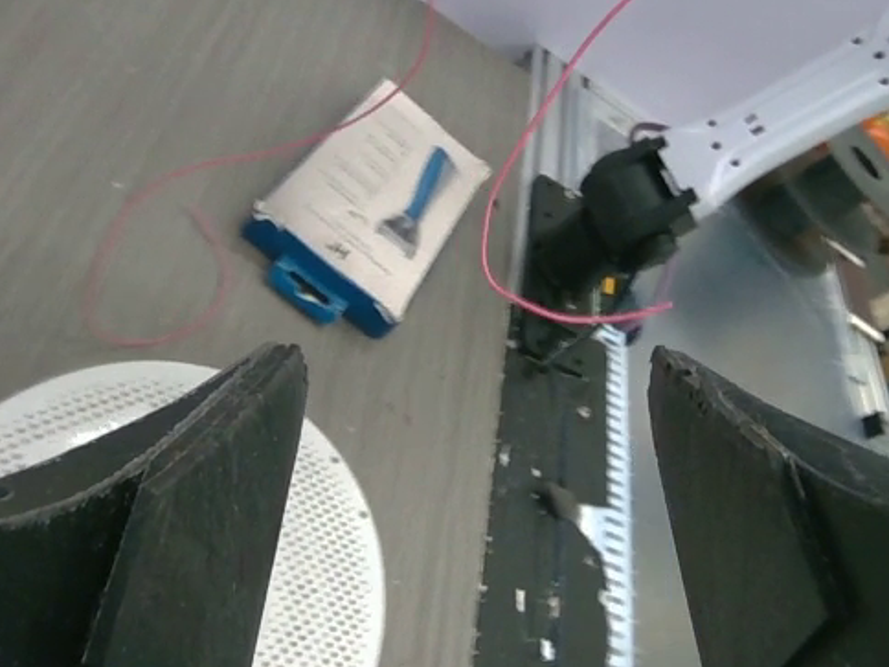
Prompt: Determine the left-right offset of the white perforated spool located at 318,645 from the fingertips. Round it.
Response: 3 in left

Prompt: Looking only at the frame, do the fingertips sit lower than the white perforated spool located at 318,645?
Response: no

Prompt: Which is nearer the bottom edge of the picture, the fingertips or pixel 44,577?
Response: pixel 44,577

